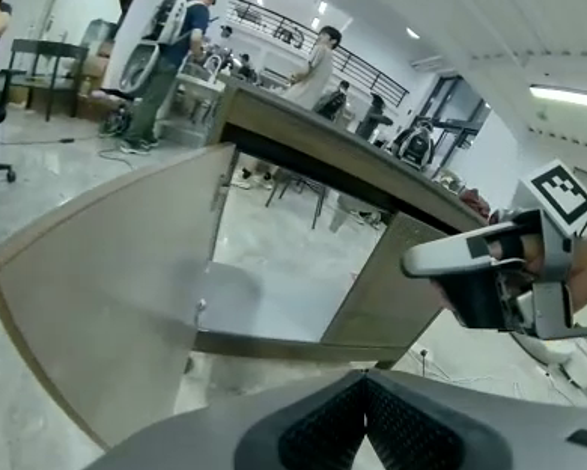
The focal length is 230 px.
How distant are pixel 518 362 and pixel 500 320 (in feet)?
7.108

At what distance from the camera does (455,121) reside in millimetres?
4749

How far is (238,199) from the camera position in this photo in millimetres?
1954

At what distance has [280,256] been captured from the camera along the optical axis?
142.4 centimetres

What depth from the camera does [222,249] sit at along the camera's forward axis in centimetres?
127.9

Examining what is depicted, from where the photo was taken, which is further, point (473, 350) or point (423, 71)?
point (423, 71)

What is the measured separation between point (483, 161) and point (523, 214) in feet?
17.186

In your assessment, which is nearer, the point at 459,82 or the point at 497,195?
the point at 497,195

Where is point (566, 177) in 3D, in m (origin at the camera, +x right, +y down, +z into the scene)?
(0.229, -0.062, 0.108)

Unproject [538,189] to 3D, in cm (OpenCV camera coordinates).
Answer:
(19.1, -4.5, 11.7)

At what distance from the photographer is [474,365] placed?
101.5 cm

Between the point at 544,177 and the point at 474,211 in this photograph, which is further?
the point at 474,211

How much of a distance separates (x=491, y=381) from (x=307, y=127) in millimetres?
1695

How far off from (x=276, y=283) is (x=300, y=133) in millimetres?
581

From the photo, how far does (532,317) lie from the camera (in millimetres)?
109

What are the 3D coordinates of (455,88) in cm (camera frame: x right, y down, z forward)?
(419.8, -435.3, 485.4)

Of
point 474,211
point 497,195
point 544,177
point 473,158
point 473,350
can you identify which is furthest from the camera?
point 473,158

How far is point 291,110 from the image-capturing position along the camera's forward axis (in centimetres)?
35.0

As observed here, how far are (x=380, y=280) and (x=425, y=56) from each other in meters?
7.424

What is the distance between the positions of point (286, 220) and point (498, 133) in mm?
4829

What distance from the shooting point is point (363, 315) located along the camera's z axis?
1.966 ft

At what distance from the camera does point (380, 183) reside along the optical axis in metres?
0.418

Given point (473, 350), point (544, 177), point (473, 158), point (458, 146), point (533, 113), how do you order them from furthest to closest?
point (458, 146)
point (473, 158)
point (533, 113)
point (473, 350)
point (544, 177)
